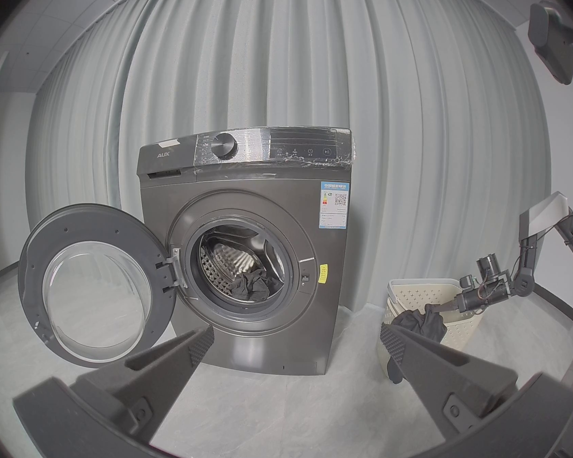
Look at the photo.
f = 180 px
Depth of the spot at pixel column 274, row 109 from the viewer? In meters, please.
approximately 0.831 metres
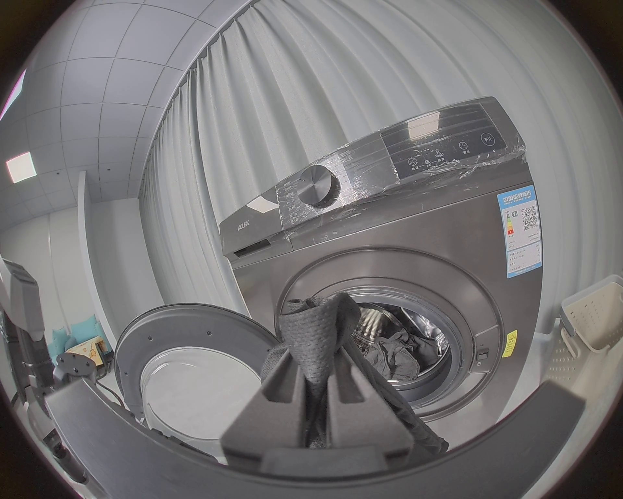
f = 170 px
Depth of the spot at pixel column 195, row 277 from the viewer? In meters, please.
approximately 1.465 metres
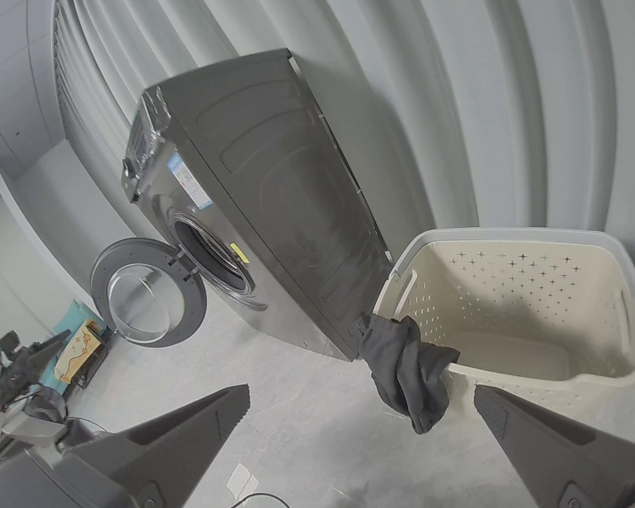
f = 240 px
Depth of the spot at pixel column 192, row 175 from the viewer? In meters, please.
approximately 0.405 metres
